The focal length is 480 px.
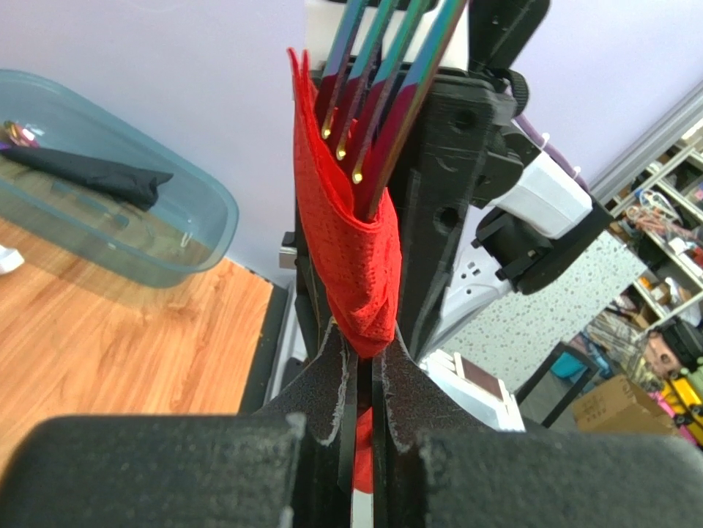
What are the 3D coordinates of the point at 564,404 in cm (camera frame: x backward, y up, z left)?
(-158.9, -48.0, -72.9)

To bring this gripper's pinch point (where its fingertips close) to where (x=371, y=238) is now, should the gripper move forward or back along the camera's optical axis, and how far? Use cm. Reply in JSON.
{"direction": "back", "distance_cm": 4.7}

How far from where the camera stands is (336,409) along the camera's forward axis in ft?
0.26

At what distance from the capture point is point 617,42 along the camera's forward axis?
0.65 meters

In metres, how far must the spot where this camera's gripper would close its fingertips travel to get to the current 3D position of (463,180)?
0.06

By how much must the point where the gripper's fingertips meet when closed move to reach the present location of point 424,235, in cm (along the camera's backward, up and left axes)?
(-1.2, 3.0, -2.0)

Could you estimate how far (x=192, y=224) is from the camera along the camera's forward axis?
2.520 ft

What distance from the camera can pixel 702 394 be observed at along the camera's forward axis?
3.37 metres

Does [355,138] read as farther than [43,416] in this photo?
No

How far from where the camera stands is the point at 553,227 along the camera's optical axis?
452 millimetres

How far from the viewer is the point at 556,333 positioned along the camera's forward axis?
2.72 metres

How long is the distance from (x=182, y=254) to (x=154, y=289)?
9.5 cm

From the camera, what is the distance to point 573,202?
429mm

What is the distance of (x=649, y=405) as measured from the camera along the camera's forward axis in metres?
3.24

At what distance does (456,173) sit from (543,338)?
9.310 ft

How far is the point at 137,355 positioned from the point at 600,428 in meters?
3.48

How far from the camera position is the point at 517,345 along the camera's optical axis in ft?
9.09

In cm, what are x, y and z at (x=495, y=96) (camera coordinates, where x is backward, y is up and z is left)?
(-15.9, 5.7, -4.9)

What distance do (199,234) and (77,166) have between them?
189 millimetres

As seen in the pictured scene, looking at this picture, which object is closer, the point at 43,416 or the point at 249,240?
the point at 43,416

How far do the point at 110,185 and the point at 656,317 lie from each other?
464.1 centimetres

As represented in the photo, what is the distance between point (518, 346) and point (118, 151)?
252.4 centimetres

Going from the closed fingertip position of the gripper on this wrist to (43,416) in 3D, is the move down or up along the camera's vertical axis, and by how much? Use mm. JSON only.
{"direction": "down", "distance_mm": 124}

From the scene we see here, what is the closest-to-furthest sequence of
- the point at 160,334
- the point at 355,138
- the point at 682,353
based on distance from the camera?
1. the point at 355,138
2. the point at 160,334
3. the point at 682,353

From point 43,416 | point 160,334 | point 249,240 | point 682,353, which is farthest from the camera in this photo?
point 682,353

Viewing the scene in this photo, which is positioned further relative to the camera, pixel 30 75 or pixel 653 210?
pixel 653 210

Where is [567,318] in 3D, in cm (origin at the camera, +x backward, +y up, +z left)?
(-268.4, -31.4, -124.4)
